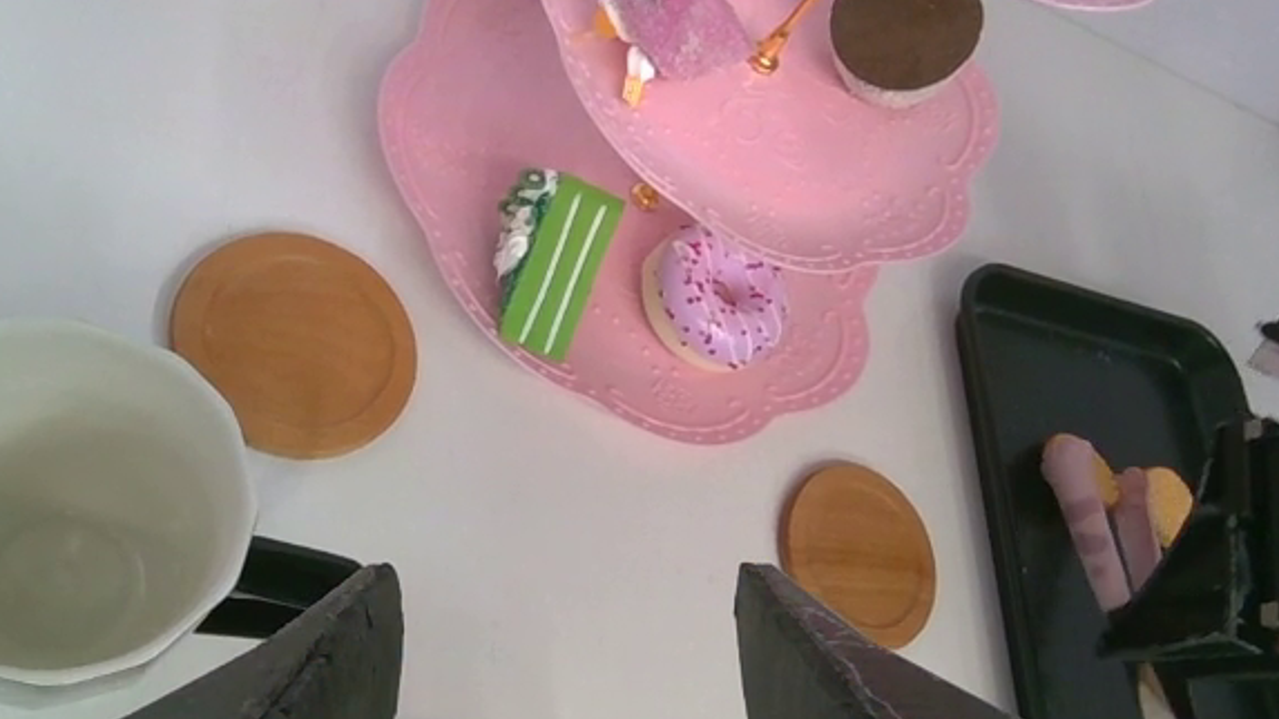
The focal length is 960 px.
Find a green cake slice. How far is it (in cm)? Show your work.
Position in the image: (583, 211)
Opposite edges: (526, 348), (591, 186)
Size in the image = sqrt((591 - 526)**2 + (348 - 186)**2) = 175 px
Real size ~ 6.9 cm
Depth = focal length * real size / size in the image = 960 * 6.9 / 175 = 37.9 cm
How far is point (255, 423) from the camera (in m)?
0.34
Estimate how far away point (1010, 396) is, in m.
0.54
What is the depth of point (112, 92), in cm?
36.1
